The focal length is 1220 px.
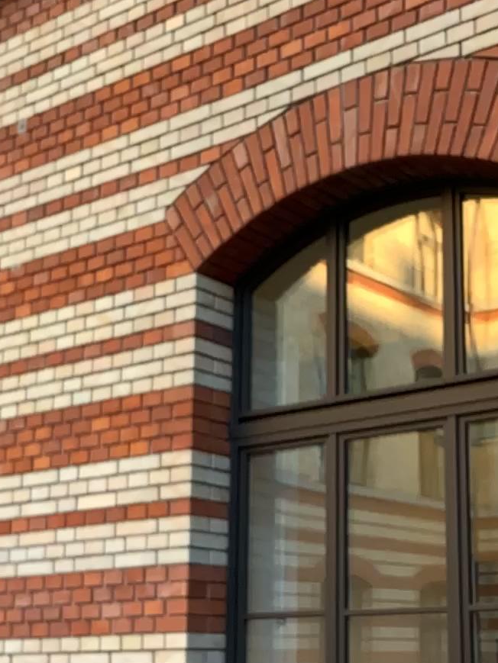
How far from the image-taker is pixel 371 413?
4860 mm

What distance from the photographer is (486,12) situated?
186 inches

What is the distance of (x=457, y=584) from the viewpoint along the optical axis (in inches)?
178

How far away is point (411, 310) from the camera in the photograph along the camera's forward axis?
493 centimetres
